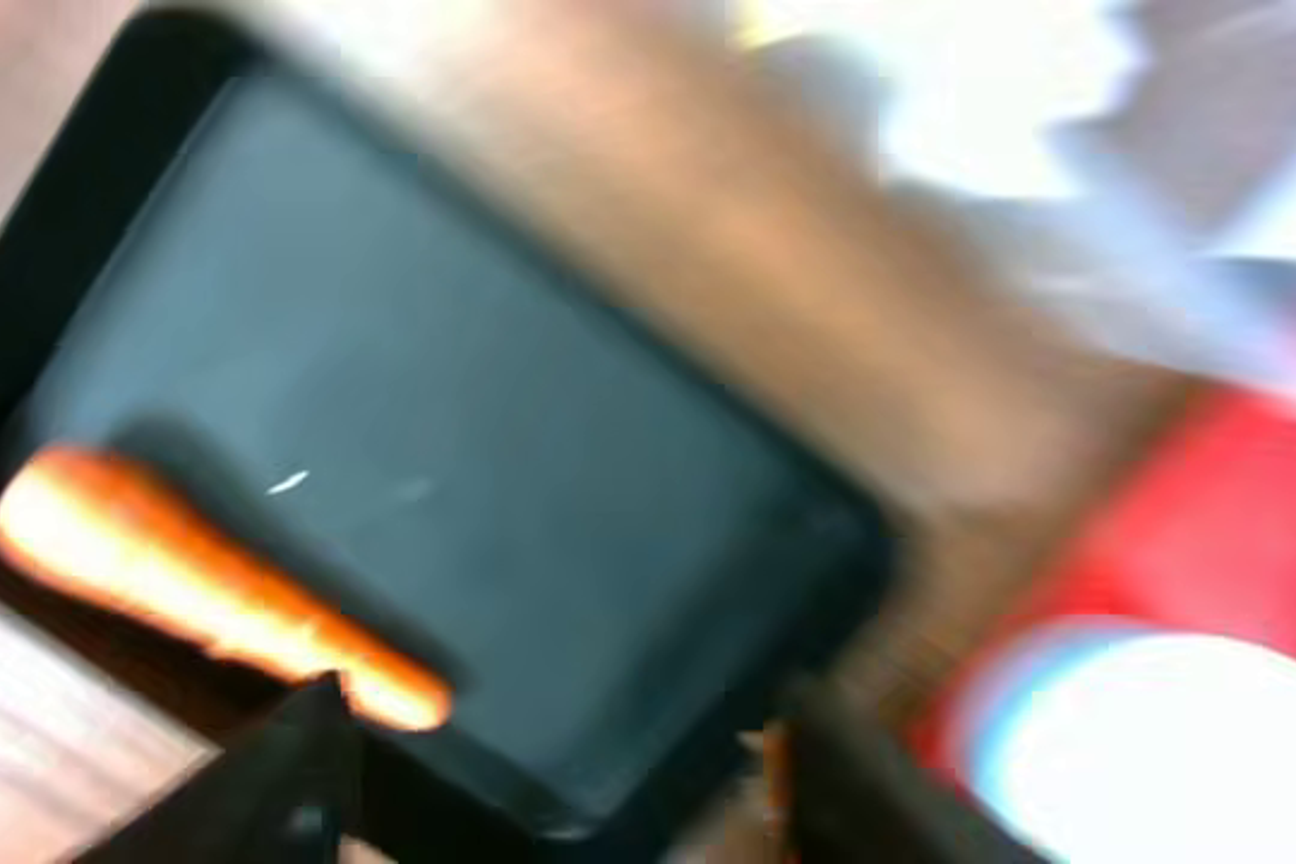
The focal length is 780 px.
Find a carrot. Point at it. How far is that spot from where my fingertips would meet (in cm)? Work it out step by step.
Where the fingertips would meet: at (564, 710), depth ≈ 9.5 cm
Carrot: at (188, 577), depth ≈ 23.6 cm
Ahead = object depth - fingertip depth = 23.6 - 9.5 = 14.1 cm
Right of the fingertips ≈ -11.6 cm
Down from the fingertips ≈ 1.0 cm
Distance = sqrt(ahead^2 + right^2 + down^2) = sqrt(14.1^2 + (-11.6)^2 + 1.0^2) = 18.3 cm
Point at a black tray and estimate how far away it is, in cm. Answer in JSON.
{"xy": [522, 502], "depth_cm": 26.1}
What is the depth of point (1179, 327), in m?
0.25
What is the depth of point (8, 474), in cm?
25.7
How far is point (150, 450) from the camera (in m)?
0.26
